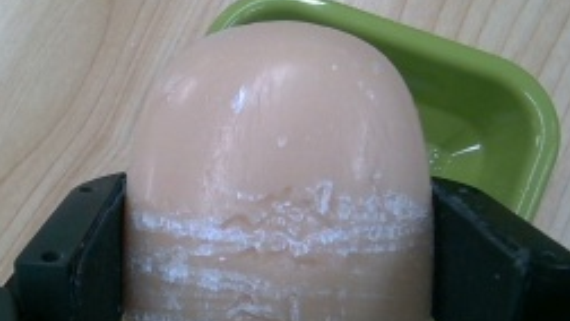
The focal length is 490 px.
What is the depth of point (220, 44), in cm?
8.3
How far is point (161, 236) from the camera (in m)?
0.075
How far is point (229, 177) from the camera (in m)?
0.073
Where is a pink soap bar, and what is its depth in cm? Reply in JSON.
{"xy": [281, 238], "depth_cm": 7.2}
